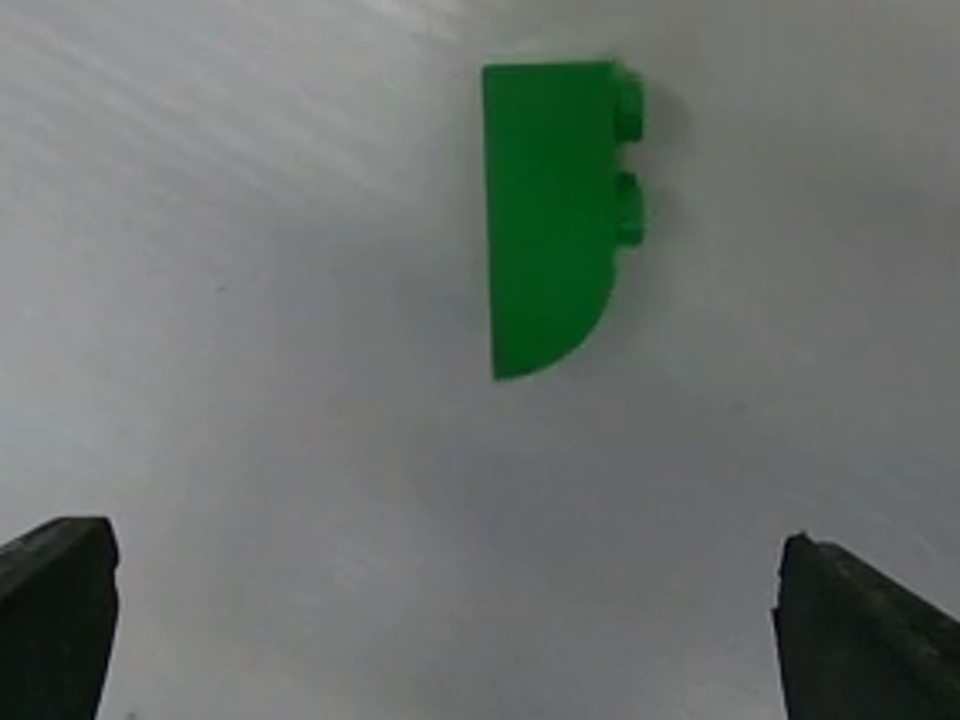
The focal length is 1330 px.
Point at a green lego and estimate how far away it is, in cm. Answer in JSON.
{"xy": [552, 116], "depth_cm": 19.3}
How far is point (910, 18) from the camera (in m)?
0.216
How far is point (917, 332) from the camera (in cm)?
23.1
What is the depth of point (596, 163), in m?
0.195
